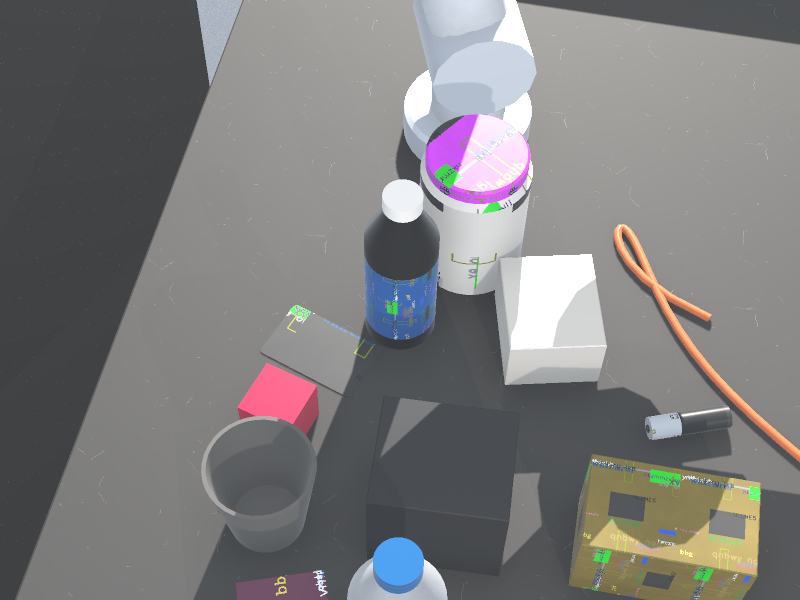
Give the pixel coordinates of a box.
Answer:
(665, 532)

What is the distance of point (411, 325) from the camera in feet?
3.471

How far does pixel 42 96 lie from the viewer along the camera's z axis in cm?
138.6

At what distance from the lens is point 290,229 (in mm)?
1152

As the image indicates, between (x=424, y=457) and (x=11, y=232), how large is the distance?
2.082 ft

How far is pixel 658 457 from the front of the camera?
3.391ft

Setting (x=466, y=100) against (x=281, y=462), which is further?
(x=466, y=100)

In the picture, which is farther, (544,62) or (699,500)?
(544,62)

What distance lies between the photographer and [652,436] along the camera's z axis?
40.56 inches

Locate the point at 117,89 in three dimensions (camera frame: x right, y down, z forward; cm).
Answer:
(-34.2, -25.5, 161.1)

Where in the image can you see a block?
[281, 398]

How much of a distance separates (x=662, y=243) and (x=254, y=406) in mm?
388

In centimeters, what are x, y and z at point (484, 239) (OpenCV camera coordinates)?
(6.6, -4.8, 104.6)

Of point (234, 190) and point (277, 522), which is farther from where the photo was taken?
point (234, 190)

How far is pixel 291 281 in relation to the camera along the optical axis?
1122mm

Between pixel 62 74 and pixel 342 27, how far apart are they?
33.8 centimetres

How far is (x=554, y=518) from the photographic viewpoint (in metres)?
1.004

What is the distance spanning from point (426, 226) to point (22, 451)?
721 mm

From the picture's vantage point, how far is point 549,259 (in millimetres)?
1071
